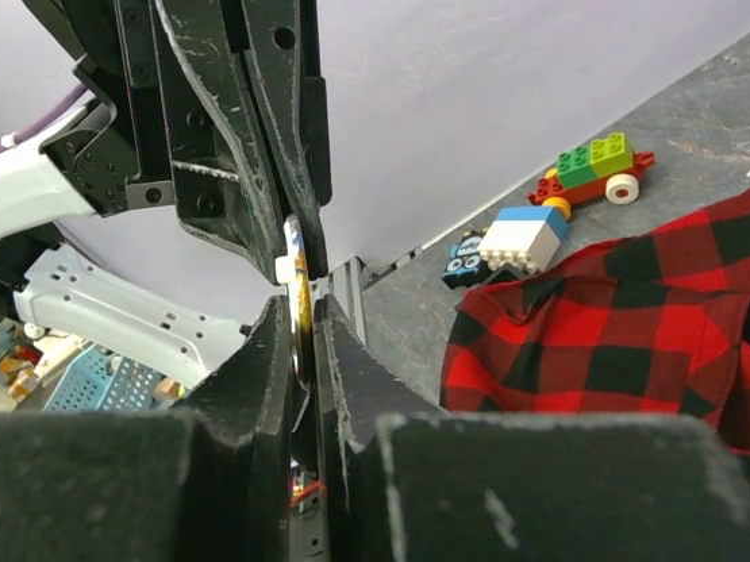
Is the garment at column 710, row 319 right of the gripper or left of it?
right

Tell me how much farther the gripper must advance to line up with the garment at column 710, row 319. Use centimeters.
11.9

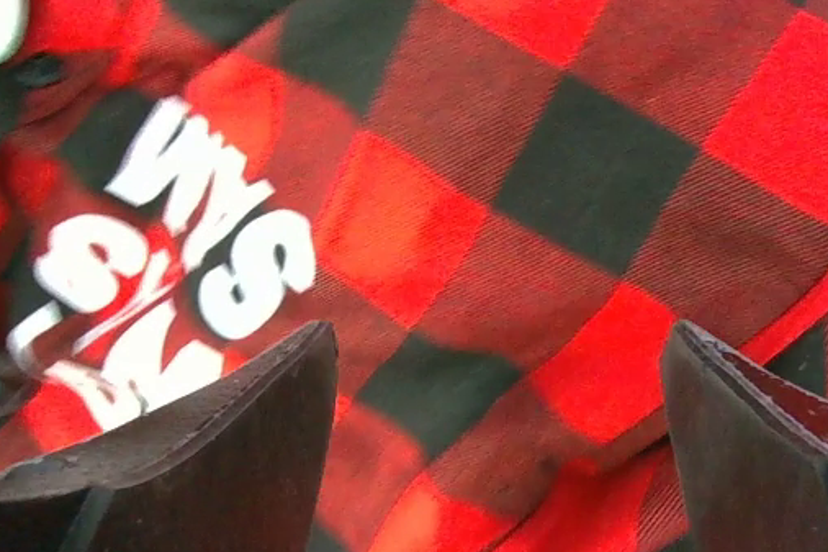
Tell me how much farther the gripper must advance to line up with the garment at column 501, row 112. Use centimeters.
5.4

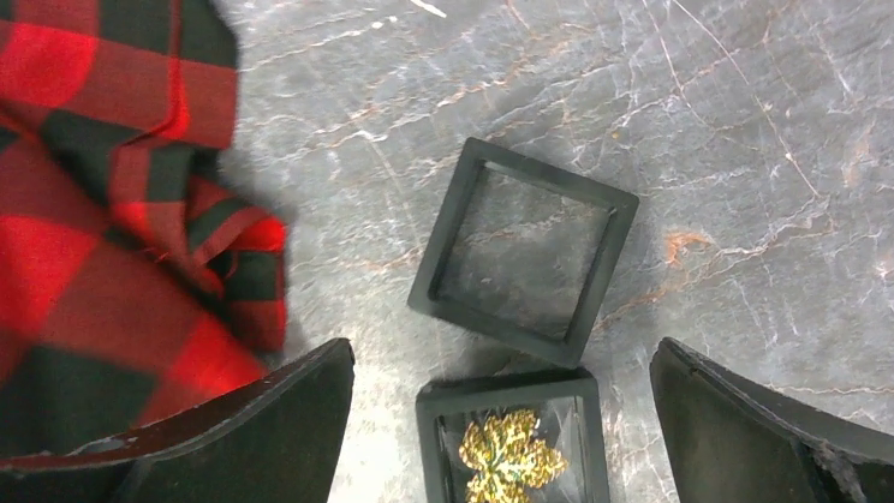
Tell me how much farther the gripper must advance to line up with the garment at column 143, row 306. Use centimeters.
2.7

